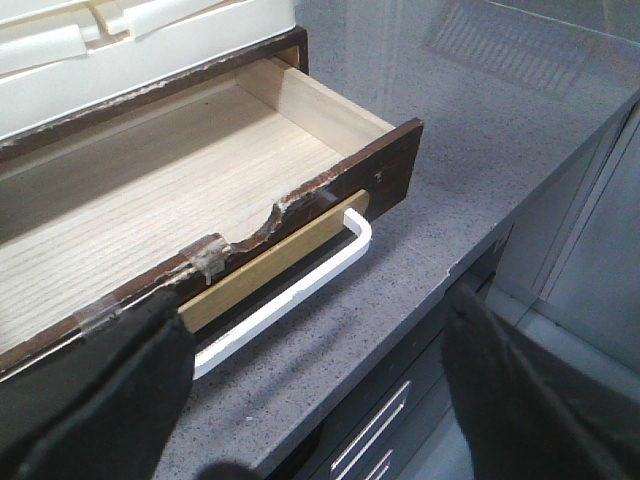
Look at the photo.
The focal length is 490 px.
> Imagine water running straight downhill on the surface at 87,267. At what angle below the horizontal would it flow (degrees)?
About 1°
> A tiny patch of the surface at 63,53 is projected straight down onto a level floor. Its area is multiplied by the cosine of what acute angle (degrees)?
About 90°
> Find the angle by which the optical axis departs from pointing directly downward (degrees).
About 42°
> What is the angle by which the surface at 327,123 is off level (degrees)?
About 80°
